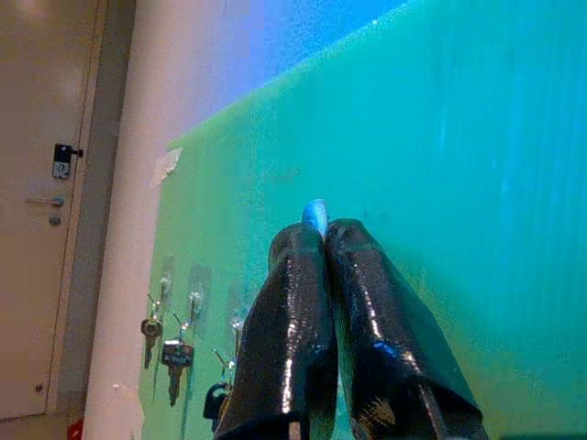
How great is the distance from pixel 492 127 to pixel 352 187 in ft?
0.187

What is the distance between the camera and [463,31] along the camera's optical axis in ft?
0.381

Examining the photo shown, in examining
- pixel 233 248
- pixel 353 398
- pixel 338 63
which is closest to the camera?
pixel 353 398

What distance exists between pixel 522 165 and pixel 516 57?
3.1cm

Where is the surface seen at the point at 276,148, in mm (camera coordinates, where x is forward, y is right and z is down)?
(216, -10, -38)

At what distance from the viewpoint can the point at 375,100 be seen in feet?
0.475

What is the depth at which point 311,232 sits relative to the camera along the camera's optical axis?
0.088 meters

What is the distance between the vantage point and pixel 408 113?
131mm

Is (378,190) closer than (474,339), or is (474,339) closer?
(474,339)

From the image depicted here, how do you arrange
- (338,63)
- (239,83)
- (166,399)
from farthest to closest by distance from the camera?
1. (166,399)
2. (239,83)
3. (338,63)

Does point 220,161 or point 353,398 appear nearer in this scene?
point 353,398

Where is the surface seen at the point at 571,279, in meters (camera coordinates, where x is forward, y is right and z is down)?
(0.085, 0.064, 0.015)

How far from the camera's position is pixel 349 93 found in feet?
0.525

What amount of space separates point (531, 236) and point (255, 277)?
151 millimetres

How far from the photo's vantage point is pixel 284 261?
0.074m

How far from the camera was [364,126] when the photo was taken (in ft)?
0.487

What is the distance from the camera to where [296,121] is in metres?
0.199

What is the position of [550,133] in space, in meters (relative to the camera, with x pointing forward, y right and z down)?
(0.093, 0.065, -0.021)

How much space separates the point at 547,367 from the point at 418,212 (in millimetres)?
54

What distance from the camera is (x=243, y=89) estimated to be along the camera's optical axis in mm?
279

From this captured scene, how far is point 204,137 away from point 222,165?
2.66 inches

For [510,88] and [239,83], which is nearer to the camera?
[510,88]

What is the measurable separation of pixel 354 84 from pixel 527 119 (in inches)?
3.00
